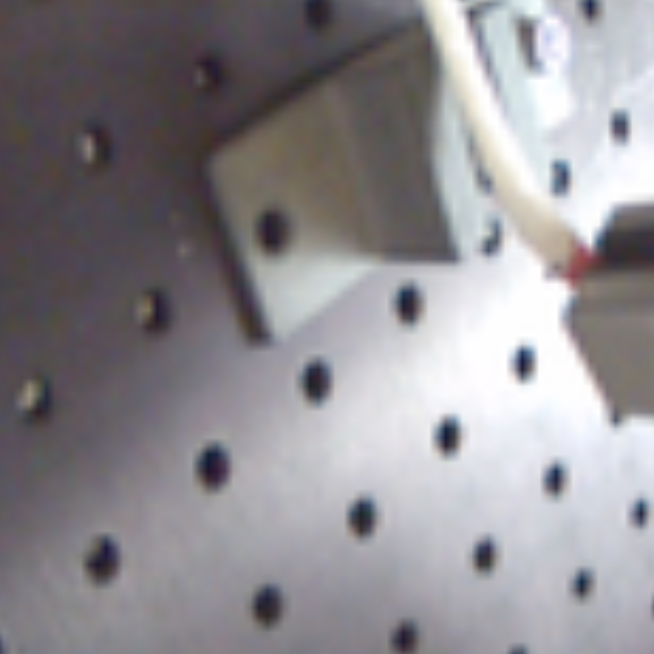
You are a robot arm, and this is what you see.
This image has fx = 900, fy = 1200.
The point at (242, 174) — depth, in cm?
16.7
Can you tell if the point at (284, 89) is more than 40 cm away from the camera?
no
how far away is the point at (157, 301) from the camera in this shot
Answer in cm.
16.8
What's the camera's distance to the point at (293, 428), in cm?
17.8
